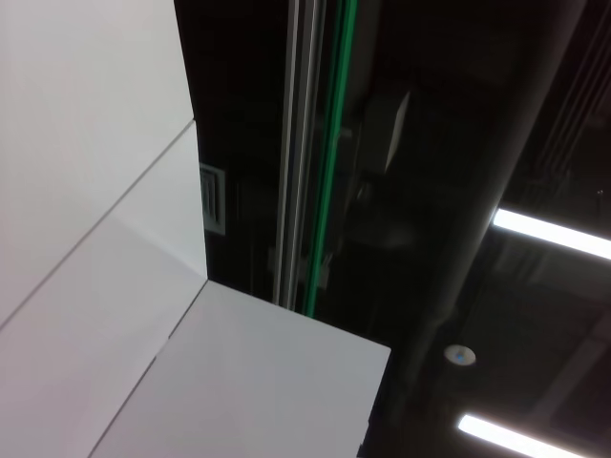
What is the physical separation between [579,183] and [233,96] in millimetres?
1670

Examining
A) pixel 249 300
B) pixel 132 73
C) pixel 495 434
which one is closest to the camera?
pixel 132 73

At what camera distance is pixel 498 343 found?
393.8 centimetres

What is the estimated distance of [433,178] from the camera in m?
2.886

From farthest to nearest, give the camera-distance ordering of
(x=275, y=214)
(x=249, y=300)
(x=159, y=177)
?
1. (x=275, y=214)
2. (x=249, y=300)
3. (x=159, y=177)

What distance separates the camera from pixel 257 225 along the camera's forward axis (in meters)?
3.399

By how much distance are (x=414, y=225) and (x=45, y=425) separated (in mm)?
2611

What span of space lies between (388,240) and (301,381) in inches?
91.96

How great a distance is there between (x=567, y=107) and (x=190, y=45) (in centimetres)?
166.3

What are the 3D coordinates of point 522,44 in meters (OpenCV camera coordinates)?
(0.859, -0.722, 2.259)

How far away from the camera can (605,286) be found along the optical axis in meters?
3.223

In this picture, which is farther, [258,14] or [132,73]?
[258,14]

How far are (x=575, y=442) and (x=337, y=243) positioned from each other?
2.620 metres

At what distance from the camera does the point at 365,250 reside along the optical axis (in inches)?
136.04

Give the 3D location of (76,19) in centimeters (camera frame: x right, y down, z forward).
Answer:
(-21.1, -20.2, 55.8)

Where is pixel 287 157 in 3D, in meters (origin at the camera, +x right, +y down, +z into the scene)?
(-0.055, -0.357, 2.797)

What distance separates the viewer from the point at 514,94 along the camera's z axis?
242.1 centimetres

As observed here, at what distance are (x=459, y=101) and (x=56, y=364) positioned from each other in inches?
86.24

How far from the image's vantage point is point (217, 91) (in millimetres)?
2781

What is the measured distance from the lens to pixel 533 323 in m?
3.672

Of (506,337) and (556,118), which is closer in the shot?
(556,118)

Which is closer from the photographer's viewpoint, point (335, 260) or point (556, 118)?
point (556, 118)

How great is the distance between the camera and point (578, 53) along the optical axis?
2.294m
